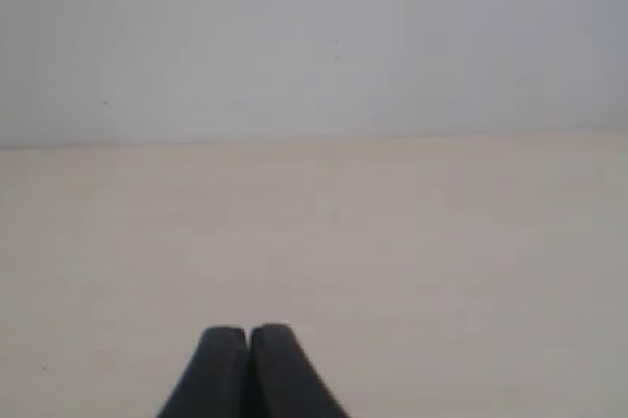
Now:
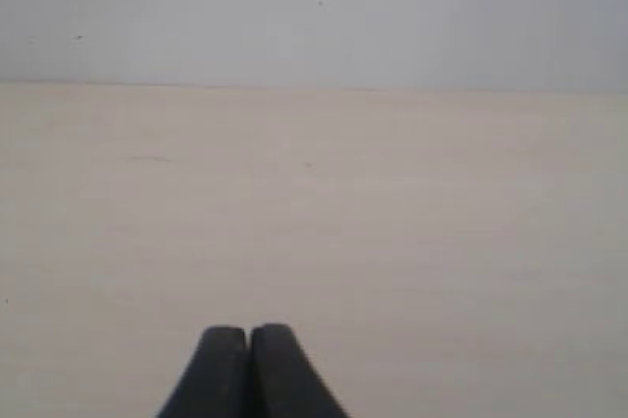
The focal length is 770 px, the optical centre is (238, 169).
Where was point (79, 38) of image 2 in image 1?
[104, 99]
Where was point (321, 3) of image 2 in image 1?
[337, 53]
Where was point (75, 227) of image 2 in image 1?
[109, 288]
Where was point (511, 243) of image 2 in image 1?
[540, 283]
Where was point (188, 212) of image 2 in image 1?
[218, 266]
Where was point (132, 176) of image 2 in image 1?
[161, 233]
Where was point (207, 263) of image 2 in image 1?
[238, 318]
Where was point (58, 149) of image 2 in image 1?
[89, 210]
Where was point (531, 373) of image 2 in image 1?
[567, 417]
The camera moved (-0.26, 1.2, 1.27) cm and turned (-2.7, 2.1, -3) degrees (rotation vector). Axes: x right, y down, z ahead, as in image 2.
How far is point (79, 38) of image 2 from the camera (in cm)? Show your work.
Same point in image 1: (104, 99)
Lens distortion: small
With the camera's turn undone = (104, 99) rotated by (2.7, -2.1, 3) degrees = (79, 54)
Parallax in y = 54 - 38 = 16 px
Pixels from centre = 54 - 169 = -115 px
Depth = (focal length * move down - pixels from centre * move ahead) / parallax = (770 * 1.2 - (-115) * 1.27) / 16 = (924 - (-146.05)) / 16 = 1070.05 / 16 = 66.9 cm
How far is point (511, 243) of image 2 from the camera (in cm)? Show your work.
Same point in image 1: (540, 283)
Lens distortion: small
With the camera's turn undone = (540, 283) rotated by (2.7, -2.1, 3) degrees = (501, 259)
Parallax in y = 259 - 243 = 16 px
Pixels from centre = 259 - 169 = 90 px
Depth = (focal length * move down - pixels from centre * move ahead) / parallax = (770 * 1.2 - 90 * 1.27) / 16 = (924 - 114.3) / 16 = 809.7 / 16 = 50.6 cm
